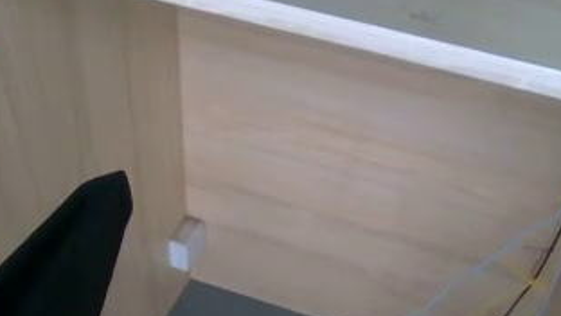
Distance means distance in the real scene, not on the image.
**Question:** What distance separates point (45, 17) from point (486, 169)?
**Answer:** 62.9 cm

**Question:** depth of the counter at (365, 15)
**Answer:** 37.2 cm

**Question:** depth of point (236, 47)
**Answer:** 91.3 cm

**Question:** From the viewpoint of this shot, is point (455, 191) under 41 cm away? Reply YES or NO.
**Answer:** NO

